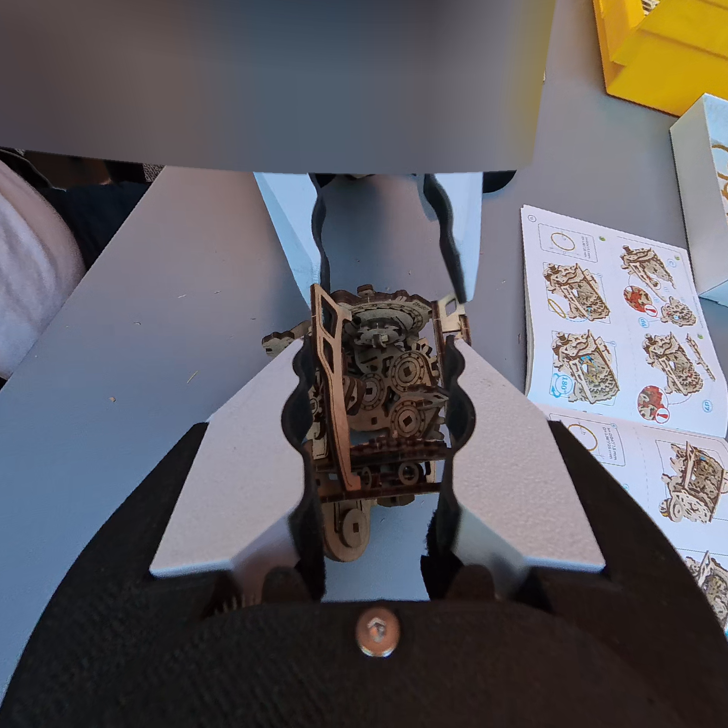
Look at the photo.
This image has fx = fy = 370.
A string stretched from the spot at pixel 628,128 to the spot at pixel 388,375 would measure 35.9 cm.
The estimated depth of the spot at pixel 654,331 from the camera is 24.2 cm.
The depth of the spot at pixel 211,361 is 20.1 cm.
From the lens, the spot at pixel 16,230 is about 24.9 cm away.
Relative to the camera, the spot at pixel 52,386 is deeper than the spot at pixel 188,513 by 11.4 cm.
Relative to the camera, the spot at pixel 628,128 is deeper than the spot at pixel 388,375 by 17.4 cm.
